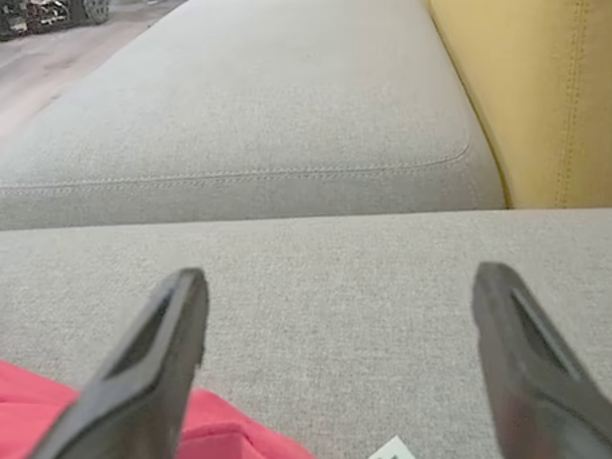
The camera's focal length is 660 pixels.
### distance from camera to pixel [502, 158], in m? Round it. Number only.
0.69

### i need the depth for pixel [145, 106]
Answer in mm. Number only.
744

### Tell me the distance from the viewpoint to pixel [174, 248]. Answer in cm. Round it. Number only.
43

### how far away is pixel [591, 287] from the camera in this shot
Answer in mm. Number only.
342

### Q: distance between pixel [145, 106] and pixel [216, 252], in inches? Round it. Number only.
15

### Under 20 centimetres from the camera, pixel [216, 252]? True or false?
false

